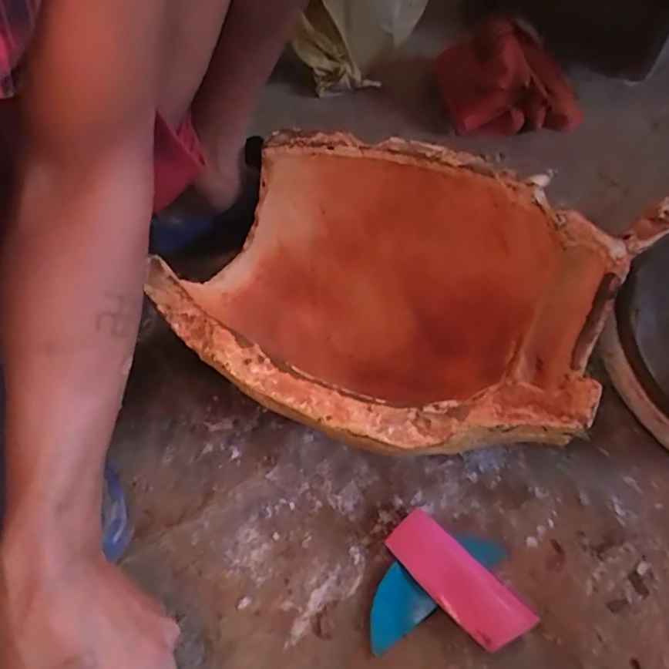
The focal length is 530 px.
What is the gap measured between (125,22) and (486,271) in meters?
0.34

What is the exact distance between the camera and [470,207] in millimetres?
490

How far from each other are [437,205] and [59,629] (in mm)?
431

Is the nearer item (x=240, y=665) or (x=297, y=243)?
(x=240, y=665)

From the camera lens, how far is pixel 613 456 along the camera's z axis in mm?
456

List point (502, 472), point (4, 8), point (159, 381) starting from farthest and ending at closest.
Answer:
point (159, 381) > point (502, 472) > point (4, 8)

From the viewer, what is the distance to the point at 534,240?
44.1cm

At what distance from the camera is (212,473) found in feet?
1.47

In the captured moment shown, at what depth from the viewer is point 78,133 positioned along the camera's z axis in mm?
274

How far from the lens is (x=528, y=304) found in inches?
17.37

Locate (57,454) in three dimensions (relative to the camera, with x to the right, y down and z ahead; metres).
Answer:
(-0.156, 0.067, 0.296)

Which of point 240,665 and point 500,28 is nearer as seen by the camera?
point 240,665

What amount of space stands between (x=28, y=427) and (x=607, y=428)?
0.46 metres

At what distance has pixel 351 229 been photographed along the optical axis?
21.12 inches

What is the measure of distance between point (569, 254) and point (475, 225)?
0.309 ft

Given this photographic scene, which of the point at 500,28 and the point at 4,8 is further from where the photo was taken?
the point at 500,28

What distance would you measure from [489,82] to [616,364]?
47.1 cm

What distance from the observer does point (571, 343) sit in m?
0.41

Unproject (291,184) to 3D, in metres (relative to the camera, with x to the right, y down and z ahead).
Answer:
(-0.043, -0.151, 0.532)

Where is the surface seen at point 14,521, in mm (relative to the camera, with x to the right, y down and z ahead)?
(-174, 102, 286)

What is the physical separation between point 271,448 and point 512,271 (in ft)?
0.86

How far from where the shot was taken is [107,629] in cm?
29.4

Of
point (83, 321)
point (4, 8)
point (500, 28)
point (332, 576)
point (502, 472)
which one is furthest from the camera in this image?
point (500, 28)
